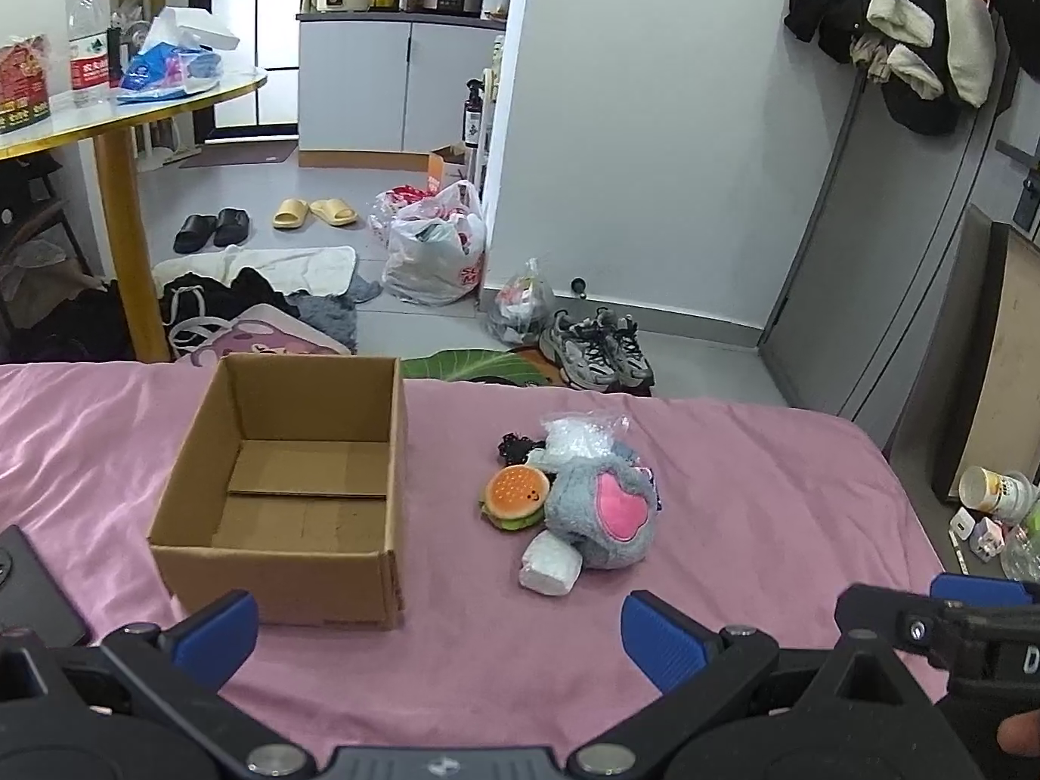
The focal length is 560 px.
> If you subtract the horizontal image position of the black phone from that of the white soft packet at (550,566), measured from the left edge, is the result positive?
yes
> From the camera's viewpoint, would 'go left of the white soft packet at (550,566)' be a good hint for finding the black phone?
yes
